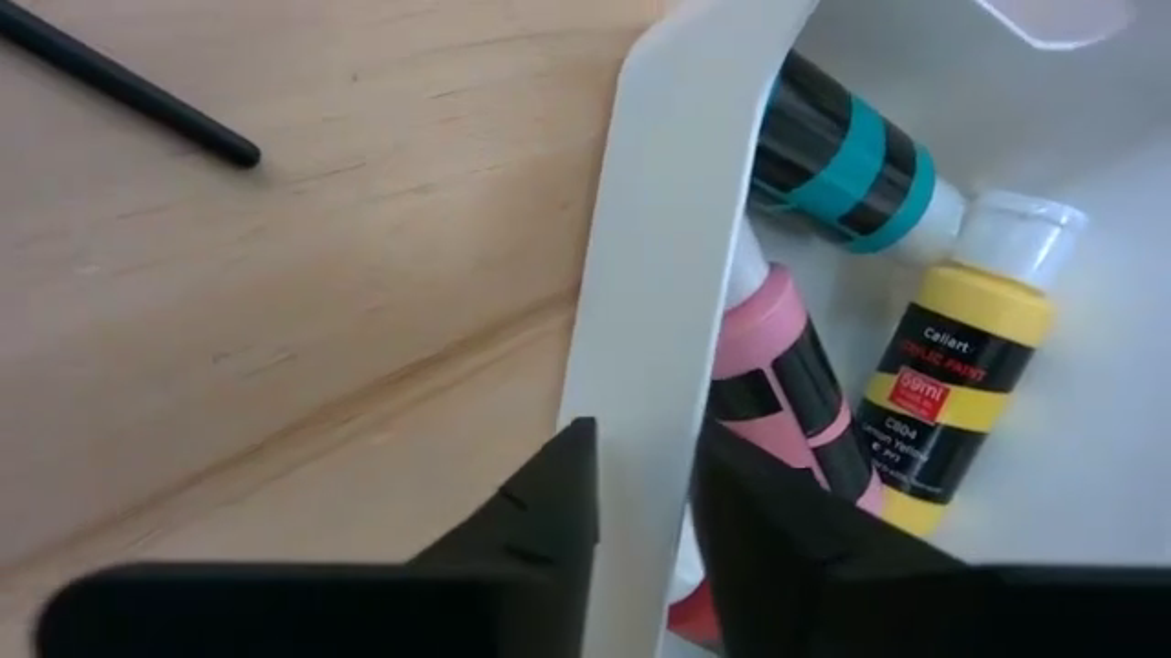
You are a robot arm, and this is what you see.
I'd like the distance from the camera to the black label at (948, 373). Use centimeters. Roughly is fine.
16
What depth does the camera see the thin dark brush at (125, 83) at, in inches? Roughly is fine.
4
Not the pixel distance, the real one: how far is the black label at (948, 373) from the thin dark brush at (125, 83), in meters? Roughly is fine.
0.19
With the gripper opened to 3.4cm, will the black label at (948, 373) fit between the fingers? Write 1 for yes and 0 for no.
1
